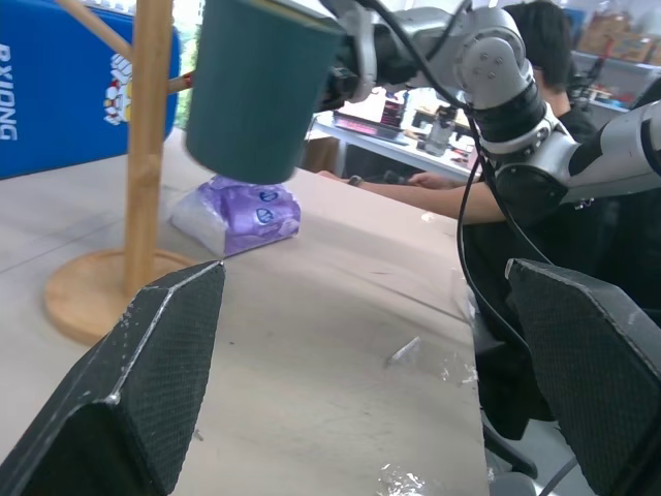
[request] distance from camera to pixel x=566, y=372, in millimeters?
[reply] 75 mm or so.
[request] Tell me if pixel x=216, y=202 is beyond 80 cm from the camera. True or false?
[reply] False
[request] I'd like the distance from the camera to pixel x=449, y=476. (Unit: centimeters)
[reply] The camera is 24.1 cm from pixel x=449, y=476.
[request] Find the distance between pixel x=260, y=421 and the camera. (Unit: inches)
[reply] 9.5 in or so.
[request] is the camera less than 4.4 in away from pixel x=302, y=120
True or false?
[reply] False
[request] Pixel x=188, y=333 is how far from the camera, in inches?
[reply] It's roughly 3.0 in from the lens.
